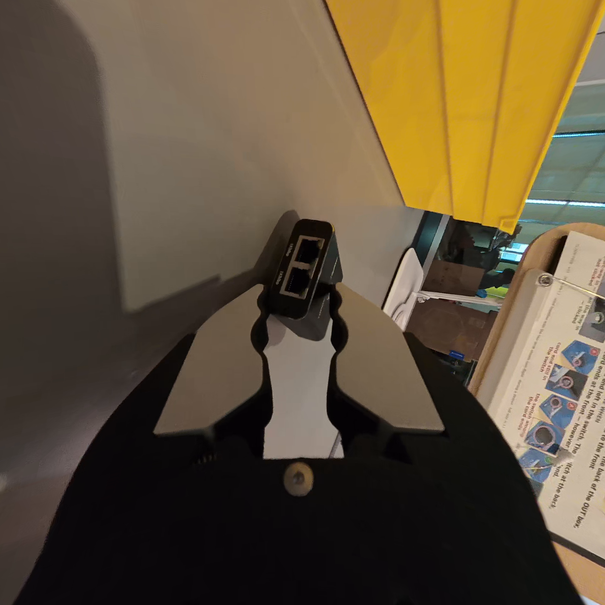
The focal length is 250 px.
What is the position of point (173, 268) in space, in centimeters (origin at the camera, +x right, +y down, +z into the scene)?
(-5.2, -1.4, 10.2)

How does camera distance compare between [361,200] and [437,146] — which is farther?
[361,200]

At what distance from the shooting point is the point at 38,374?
7.9 cm

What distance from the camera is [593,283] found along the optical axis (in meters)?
0.247

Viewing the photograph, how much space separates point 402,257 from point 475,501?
1.051ft

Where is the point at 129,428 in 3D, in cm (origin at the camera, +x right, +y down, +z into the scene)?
(-4.3, 3.1, 6.3)

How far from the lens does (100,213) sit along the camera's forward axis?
0.260 feet

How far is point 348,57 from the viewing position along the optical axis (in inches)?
5.51

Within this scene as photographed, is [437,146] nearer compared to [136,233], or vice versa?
[136,233]

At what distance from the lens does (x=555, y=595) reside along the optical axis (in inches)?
1.57

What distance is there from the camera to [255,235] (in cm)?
13.0

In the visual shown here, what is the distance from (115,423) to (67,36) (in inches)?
3.85

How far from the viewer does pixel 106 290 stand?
8.6 centimetres

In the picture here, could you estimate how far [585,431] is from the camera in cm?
24.4

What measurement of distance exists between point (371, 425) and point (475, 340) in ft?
10.009

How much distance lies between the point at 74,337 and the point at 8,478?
49 millimetres

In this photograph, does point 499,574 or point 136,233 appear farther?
point 136,233
